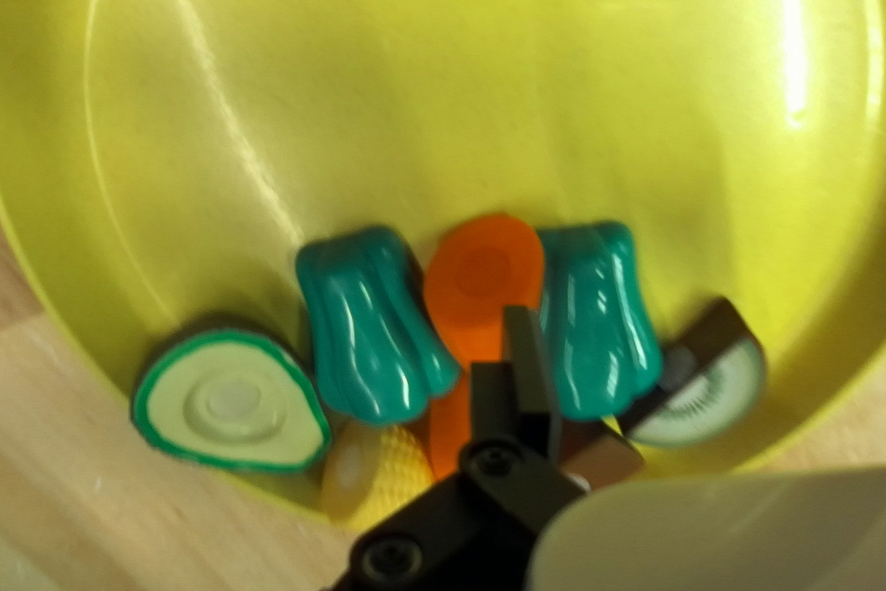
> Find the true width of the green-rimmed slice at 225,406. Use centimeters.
5.4
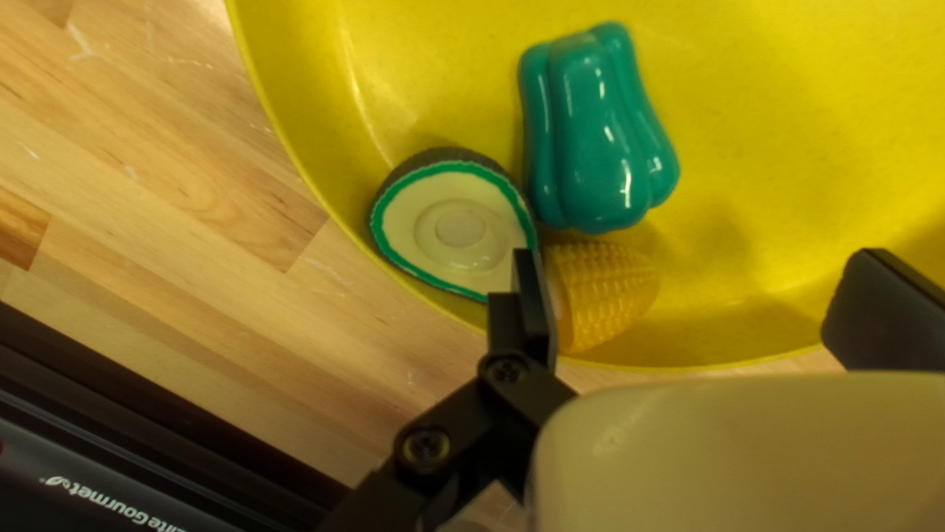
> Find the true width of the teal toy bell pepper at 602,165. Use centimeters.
3.8
